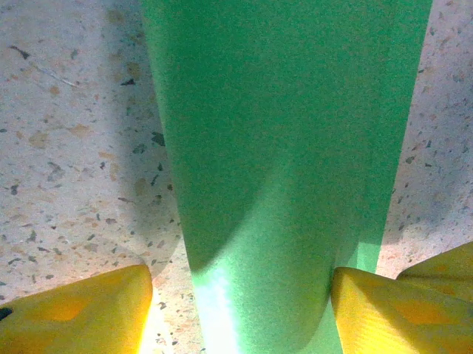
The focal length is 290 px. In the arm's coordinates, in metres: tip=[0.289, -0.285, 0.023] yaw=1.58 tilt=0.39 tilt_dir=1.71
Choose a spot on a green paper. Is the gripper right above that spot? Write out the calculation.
Green paper: pixel (284, 95)
Where the gripper would land: (240, 282)
Error right in the picture ≈ 0.009 m
Error up in the picture ≈ 0.060 m
Picture right, in the arm's axes = (cos(yaw), sin(yaw)) = (cos(1.58), sin(1.58)) = (-0.009, 1.000)
Picture up, in the arm's axes = (-sin(yaw), cos(yaw)) = (-1.000, -0.009)
Move = error right · picture right + error up · picture up = 0.009 · (-0.009, 1.000) + 0.060 · (-1.000, -0.009) = (-0.060, 0.008) m
Target = tip + move = (0.289, -0.285) + (-0.060, 0.008) = (0.229, -0.277) m
Length of the move = √((-0.060)² + 0.008²) = 0.061 m
Lined up (within 0.02 m)? 0.061 ≥ 0.02, so no
